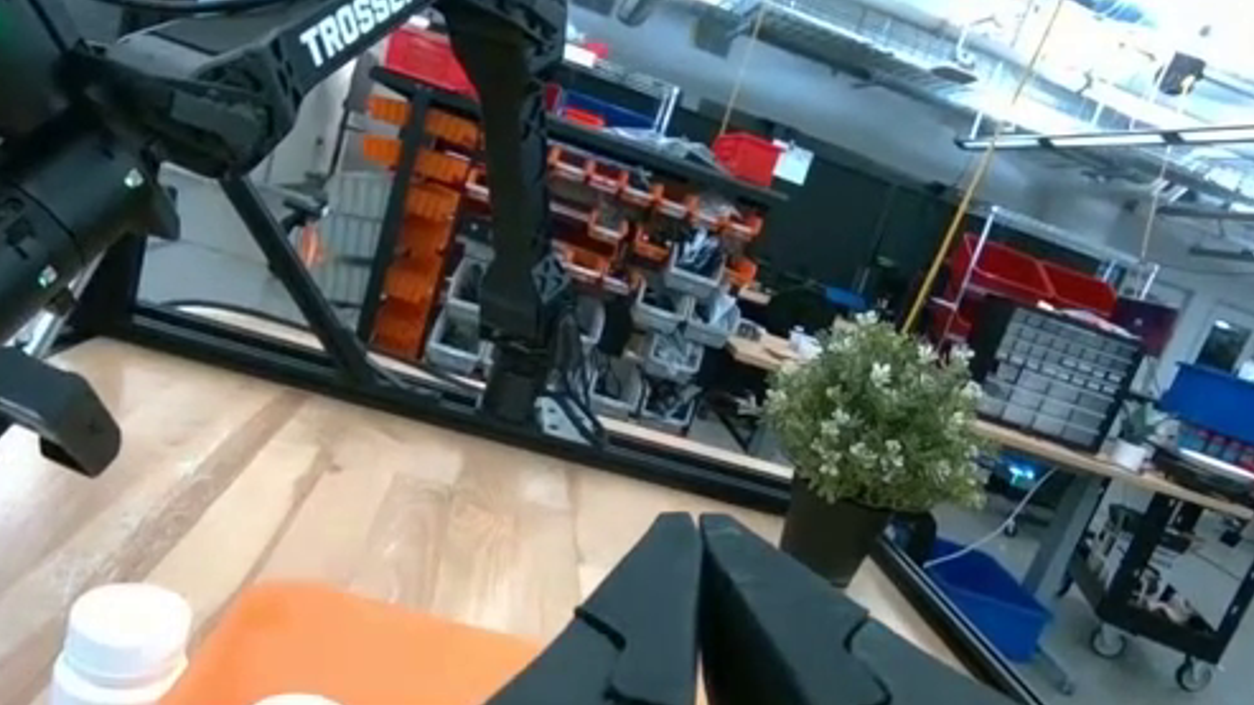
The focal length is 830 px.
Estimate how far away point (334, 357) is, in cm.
73.1
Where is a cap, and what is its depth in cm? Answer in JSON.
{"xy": [130, 617], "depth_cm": 27.1}
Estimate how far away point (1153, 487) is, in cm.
268.2
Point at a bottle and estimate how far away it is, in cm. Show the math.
Pixel: (118, 668)
Edge pixels: (54, 665), (172, 685)
Apparent size = sqrt((172 - 54)**2 + (685 - 665)**2) = 120 px
Real size ~ 3.7 cm
Distance = focal length * real size / apparent size = 830 * 3.7 / 120 = 25.6 cm
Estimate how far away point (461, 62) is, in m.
0.583
